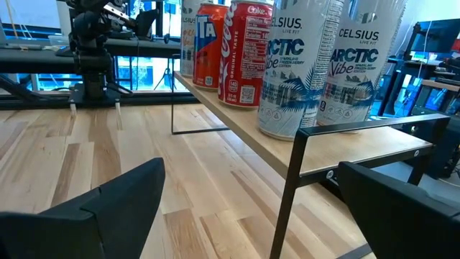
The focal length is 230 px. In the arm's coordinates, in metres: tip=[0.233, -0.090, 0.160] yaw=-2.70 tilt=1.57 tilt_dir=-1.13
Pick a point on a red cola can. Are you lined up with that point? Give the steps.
Red cola can: at (211, 11)
Where the gripper would land, going straight down: below the image
Error right in the image ~ -0.054 m
Error up in the image ~ 0.263 m
Image right, in the arm's axes = (cos(yaw), sin(yaw)) = (cos(-2.70), sin(-2.70)) = (-0.904, -0.427)
Image up, in the arm's axes = (-sin(yaw), cos(yaw)) = (0.427, -0.904)
Move = error right * image right + error up * image up = -0.054 * (-0.904, -0.427) + 0.263 * (0.427, -0.904) = (0.161, -0.215) m
Target = tip + move = (0.233, -0.090) + (0.161, -0.215) = (0.394, -0.305) m
Distance to move = sqrt(0.161**2 + (-0.215)**2) = 0.269 m
Lined up (within 0.02 m)? 0.269 >= 0.02, so no
